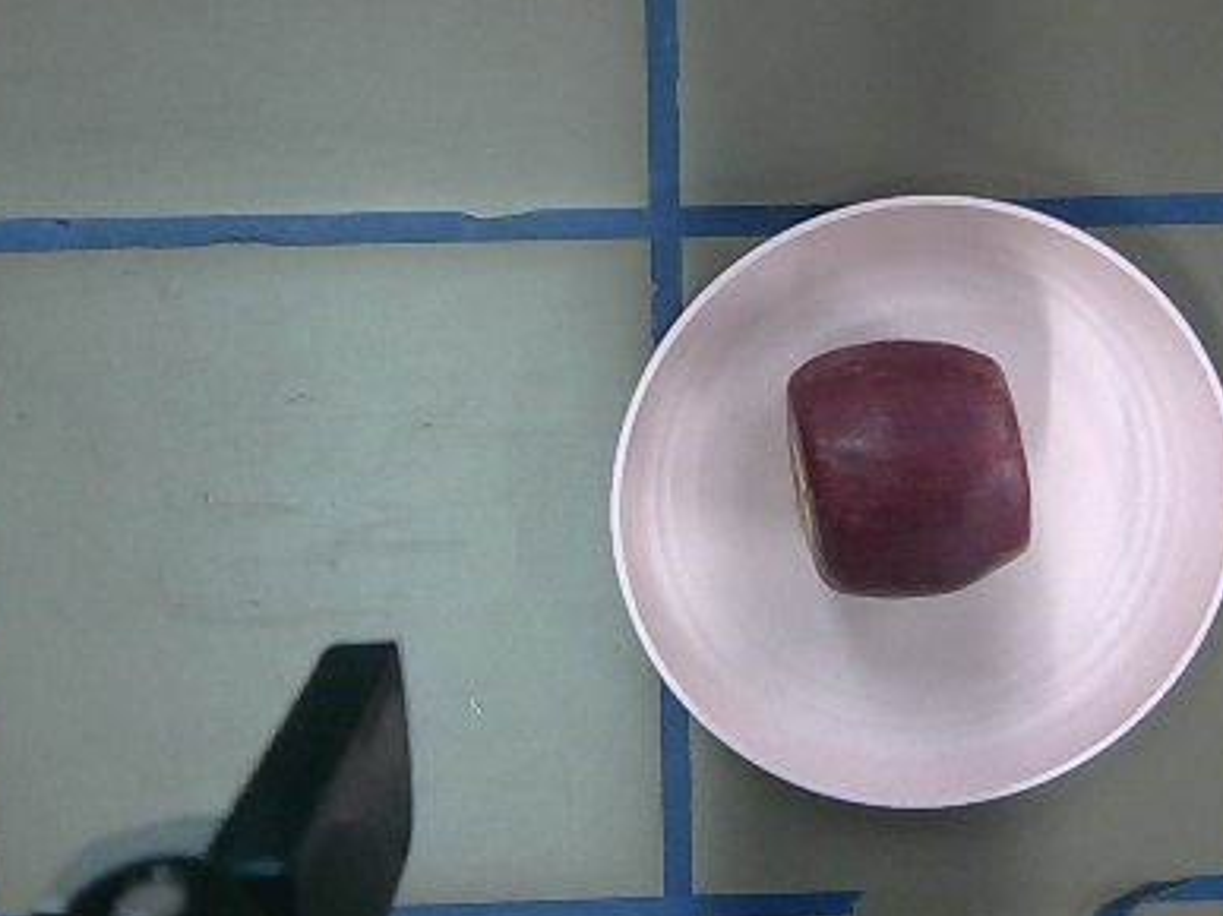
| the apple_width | 0.064 metres. |
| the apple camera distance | 0.406 metres. |
